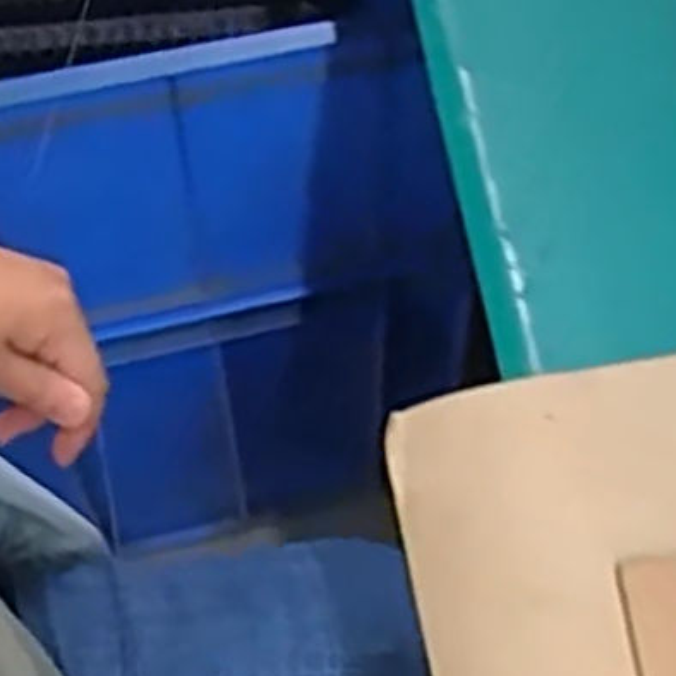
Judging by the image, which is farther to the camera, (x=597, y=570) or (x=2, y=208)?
(x=2, y=208)

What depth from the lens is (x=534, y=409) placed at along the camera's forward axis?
36.7cm

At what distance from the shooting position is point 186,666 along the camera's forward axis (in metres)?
0.474

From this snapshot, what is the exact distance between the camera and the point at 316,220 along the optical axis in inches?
33.09

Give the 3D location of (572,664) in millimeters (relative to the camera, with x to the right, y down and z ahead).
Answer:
(62, 87, 331)

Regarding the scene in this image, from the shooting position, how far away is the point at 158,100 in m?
0.696

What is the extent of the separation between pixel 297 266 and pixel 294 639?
0.411m

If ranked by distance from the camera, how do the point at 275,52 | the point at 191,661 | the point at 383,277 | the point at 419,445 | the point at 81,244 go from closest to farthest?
the point at 419,445 → the point at 191,661 → the point at 275,52 → the point at 81,244 → the point at 383,277

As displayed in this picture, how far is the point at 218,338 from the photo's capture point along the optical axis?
2.937 feet

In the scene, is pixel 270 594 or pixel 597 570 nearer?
pixel 597 570

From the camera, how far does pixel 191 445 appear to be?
0.951 meters

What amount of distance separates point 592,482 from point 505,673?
59mm

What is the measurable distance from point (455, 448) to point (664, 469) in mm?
61

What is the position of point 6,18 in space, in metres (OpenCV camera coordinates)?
(-0.280, -0.270, 1.021)

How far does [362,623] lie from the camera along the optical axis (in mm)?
494

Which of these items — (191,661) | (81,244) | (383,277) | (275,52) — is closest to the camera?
(191,661)

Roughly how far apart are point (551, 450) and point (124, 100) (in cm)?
40.4

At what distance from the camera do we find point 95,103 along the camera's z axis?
67.3 cm

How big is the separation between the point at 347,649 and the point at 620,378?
0.583 ft

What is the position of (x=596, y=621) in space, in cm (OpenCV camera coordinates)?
(7.0, 7.6, 33.5)

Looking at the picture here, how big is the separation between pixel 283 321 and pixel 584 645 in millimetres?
572

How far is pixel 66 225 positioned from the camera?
749mm

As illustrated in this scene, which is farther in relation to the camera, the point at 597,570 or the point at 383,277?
the point at 383,277
